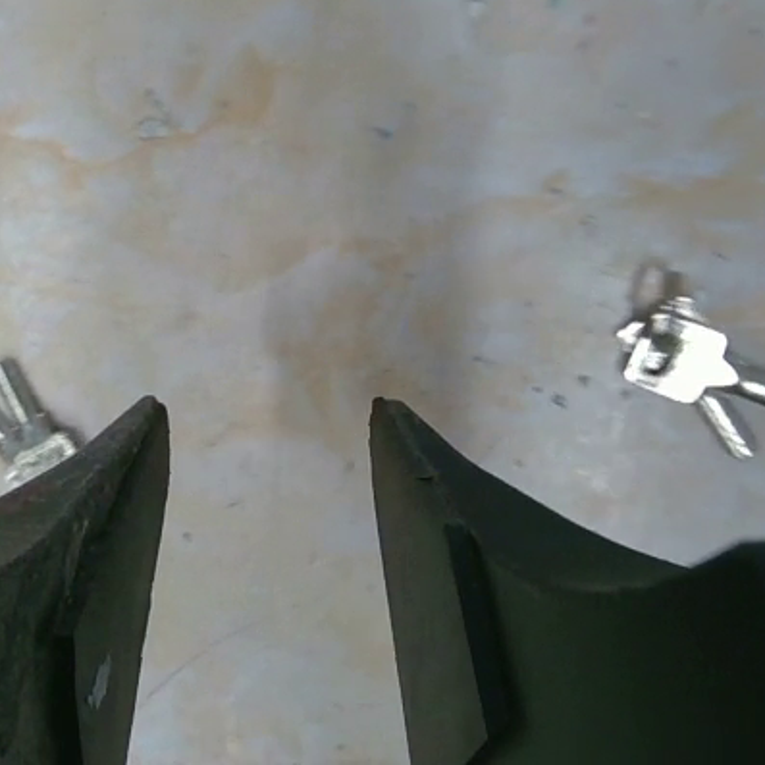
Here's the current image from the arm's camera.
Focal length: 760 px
tool tip to the small metal key seen at (20, 428) (inches) = 4
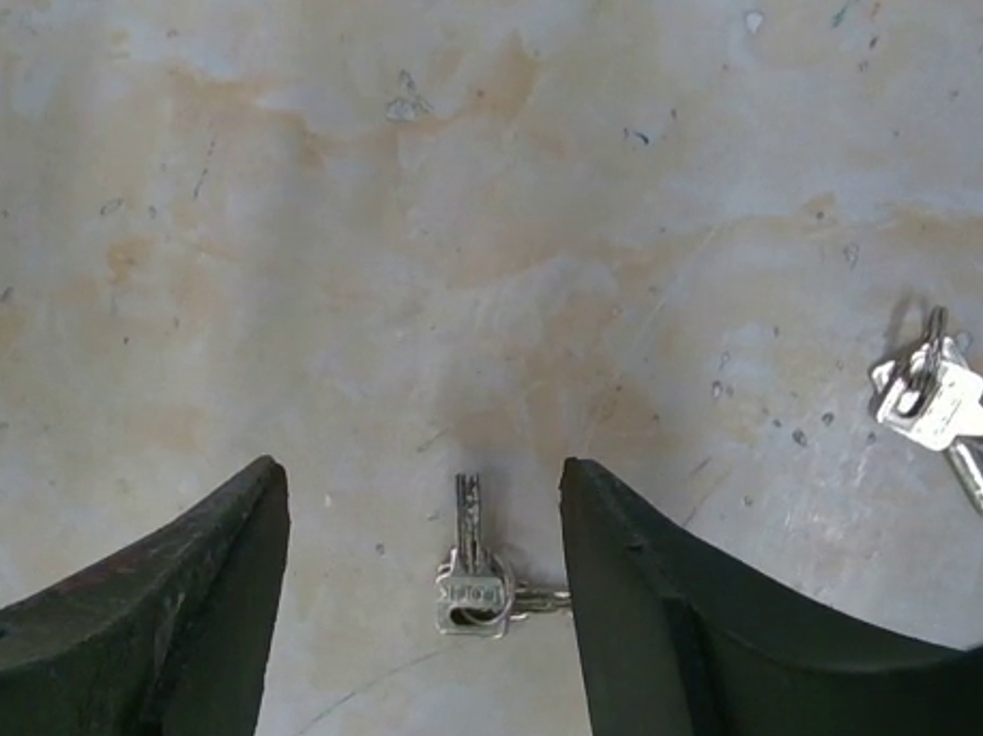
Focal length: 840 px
tool tip to the key seen at (477, 586) (inches) = 3
